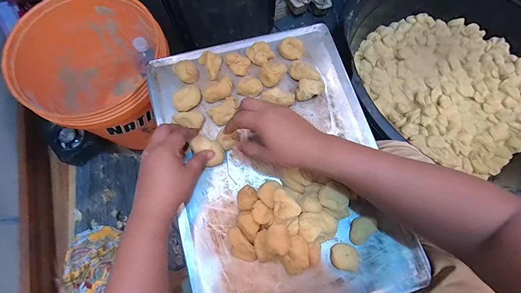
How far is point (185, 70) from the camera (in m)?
0.408
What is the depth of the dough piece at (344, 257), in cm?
36.8
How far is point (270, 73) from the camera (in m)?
0.418
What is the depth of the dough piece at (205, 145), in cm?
39.3
